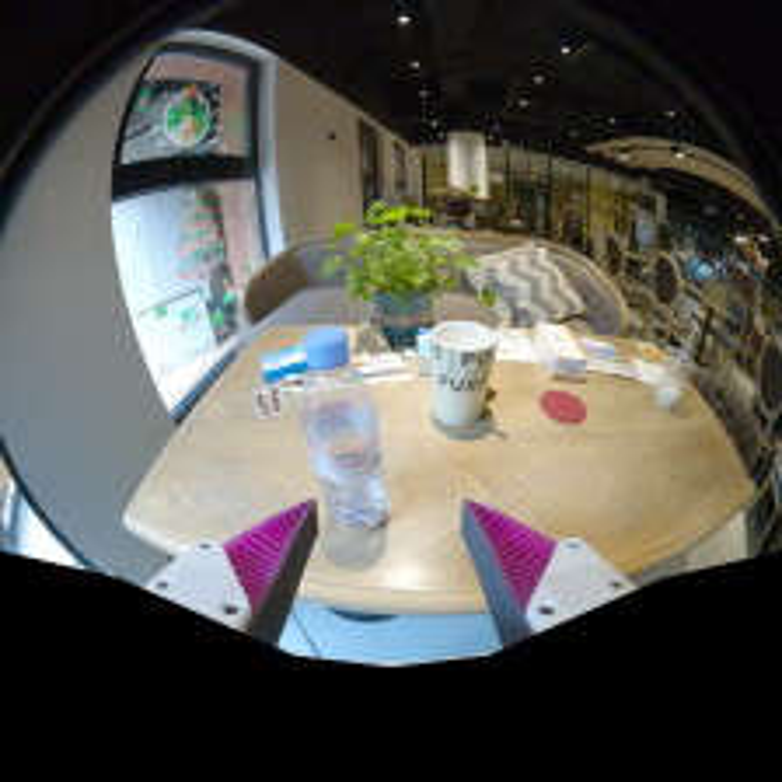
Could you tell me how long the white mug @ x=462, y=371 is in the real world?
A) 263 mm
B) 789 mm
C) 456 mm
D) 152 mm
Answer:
D
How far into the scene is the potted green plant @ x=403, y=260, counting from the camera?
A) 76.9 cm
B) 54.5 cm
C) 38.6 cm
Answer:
B
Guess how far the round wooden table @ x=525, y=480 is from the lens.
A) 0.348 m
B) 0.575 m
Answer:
A
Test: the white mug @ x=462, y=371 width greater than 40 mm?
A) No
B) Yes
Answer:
B
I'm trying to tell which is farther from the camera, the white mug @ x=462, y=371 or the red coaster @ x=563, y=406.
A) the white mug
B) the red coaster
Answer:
B
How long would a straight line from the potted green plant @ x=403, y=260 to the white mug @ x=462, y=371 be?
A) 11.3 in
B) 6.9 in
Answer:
A
